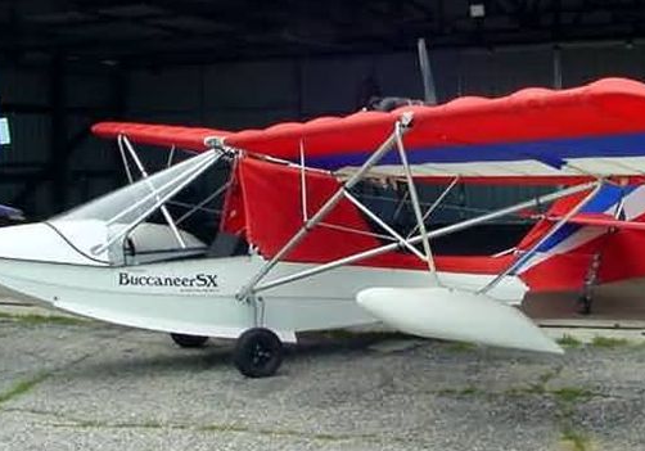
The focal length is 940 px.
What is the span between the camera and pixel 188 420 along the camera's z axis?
6283 millimetres

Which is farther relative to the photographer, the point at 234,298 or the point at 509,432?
the point at 234,298

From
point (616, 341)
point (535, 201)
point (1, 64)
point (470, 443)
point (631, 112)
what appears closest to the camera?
point (631, 112)

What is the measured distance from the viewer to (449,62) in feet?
74.6

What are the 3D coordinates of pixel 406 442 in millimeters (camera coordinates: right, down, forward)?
(500, 1286, 5617)

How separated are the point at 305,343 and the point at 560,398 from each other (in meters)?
2.89

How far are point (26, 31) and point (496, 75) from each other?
35.1 ft

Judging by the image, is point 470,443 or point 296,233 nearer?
point 470,443

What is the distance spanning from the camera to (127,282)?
24.2ft

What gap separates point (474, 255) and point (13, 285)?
402 inches

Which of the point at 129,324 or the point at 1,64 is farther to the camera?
the point at 1,64

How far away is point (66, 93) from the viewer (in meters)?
25.2

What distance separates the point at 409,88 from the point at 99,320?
1681cm

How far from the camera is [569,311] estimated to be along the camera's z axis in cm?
1007

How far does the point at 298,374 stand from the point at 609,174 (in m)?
2.97

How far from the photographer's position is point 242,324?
756 cm

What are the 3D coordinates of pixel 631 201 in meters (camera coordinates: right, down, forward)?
(3.02, -0.24, 9.09)

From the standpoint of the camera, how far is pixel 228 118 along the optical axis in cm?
2561

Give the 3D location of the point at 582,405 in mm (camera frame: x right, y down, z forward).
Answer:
(1764, 1220, 6355)

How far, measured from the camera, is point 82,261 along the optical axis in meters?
7.28

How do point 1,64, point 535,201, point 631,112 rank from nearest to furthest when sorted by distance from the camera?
point 631,112, point 535,201, point 1,64

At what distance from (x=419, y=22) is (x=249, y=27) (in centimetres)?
366

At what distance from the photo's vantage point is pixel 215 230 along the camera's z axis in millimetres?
9592
